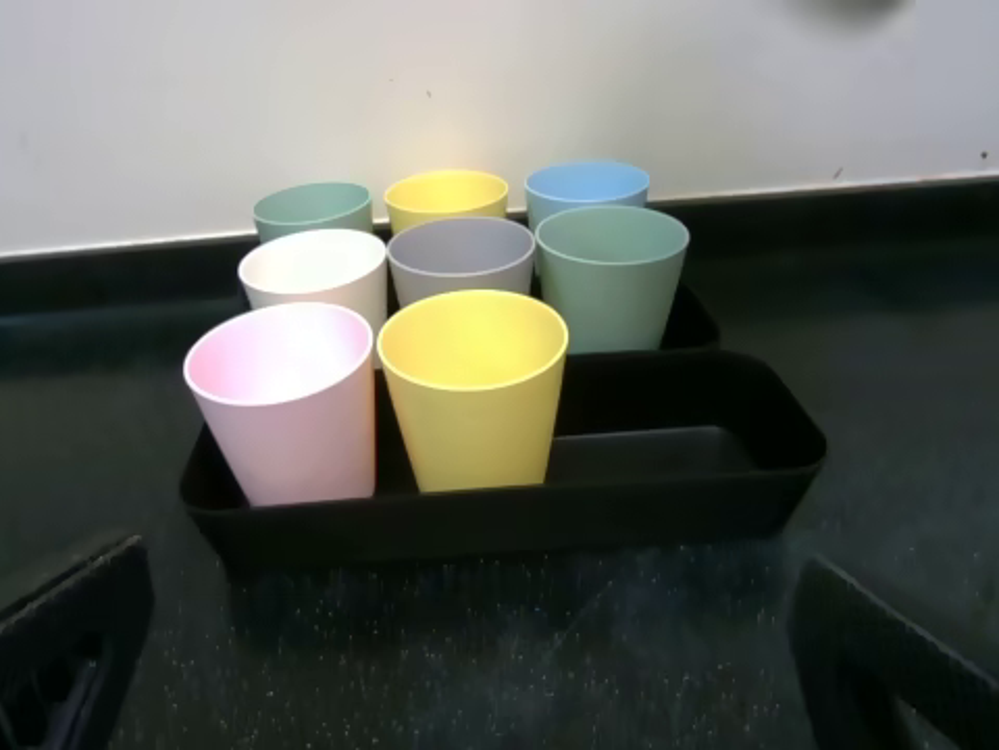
[request] Would pulling the pink cup near column 275, row 413 toward the yellow cup near column 475, row 342 mean dragging it to the left in the image?
(a) yes (b) no
[reply] (b) no
[request] To reach the pink cup near column 275, row 413 starting at the yellow cup near column 475, row 342, which would be the wrong way to move in the image, right or left?
(a) right (b) left
[reply] (a) right
[request] If the camera turned away from the black tray near column 687, row 448 by mistake, from which edge of the view would the black tray near column 687, row 448 leave, right or left?
(a) left (b) right
[reply] (b) right
[request] If this image were split down the middle into two tiles, which tile would hold the part of the black tray near column 687, row 448, right or left?
(a) right (b) left
[reply] (a) right
